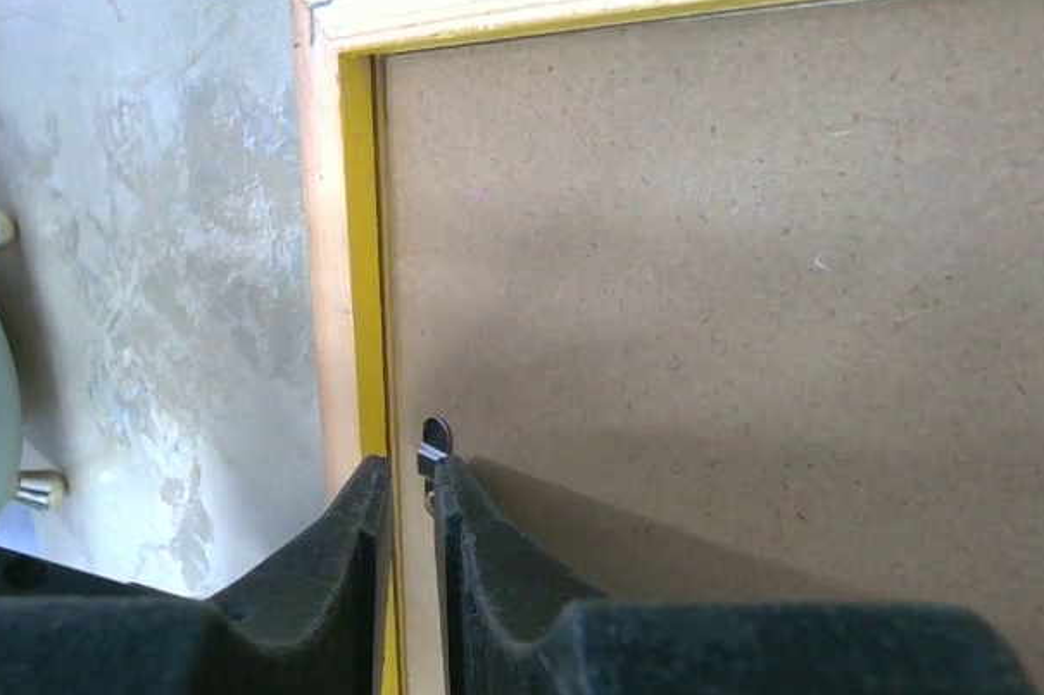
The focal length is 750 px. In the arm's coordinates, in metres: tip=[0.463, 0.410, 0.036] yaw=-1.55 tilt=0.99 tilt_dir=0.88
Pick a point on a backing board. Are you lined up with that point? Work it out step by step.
Backing board: at (765, 225)
Spot straight below the gripper: (449, 457)
Error right in the picture ≈ 0.060 m
Error up in the picture ≈ 0.052 m
Picture right, in the arm's axes = (cos(yaw), sin(yaw)) = (cos(-1.55), sin(-1.55)) = (0.021, -1.000)
Picture up, in the arm's axes = (-sin(yaw), cos(yaw)) = (1.000, 0.021)
Move = error right × picture right + error up × picture up = 0.060 × (0.021, -1.000) + 0.052 × (1.000, 0.021) = (0.053, -0.059) m
Goal = tip + move = (0.463, 0.410) + (0.053, -0.059) = (0.516, 0.351) m
Length of the move = √(0.053² + (-0.059)²) = 0.079 m
Lined up (within 0.02 m)? 0.079 ≥ 0.02, so no
